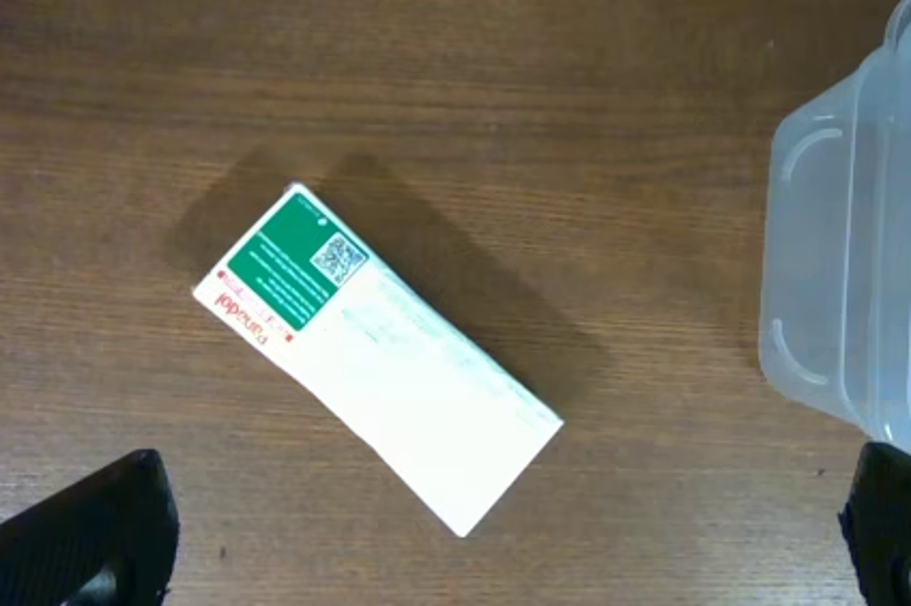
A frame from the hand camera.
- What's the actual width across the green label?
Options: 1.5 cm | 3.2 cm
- 3.2 cm
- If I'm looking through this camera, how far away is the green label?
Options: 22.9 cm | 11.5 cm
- 22.9 cm
